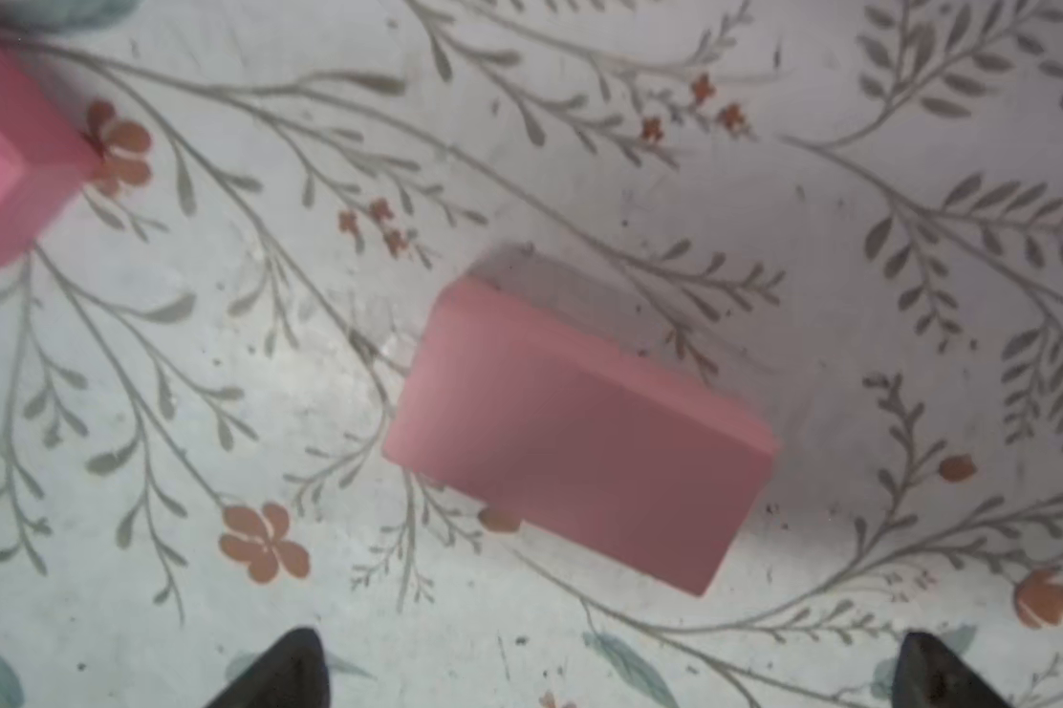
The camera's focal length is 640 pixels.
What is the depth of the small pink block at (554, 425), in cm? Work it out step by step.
True size ≈ 5.8 cm
Endpoints: (414, 361), (746, 513)
Size in the image = √((746 − 414)² + (513 − 361)²) = 365 px
Distance = focal length × true size / size in the image = 640 × 5.8 / 365 = 10.2 cm
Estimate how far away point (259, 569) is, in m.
0.13
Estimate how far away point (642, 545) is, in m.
0.11
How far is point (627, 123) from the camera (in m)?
0.11
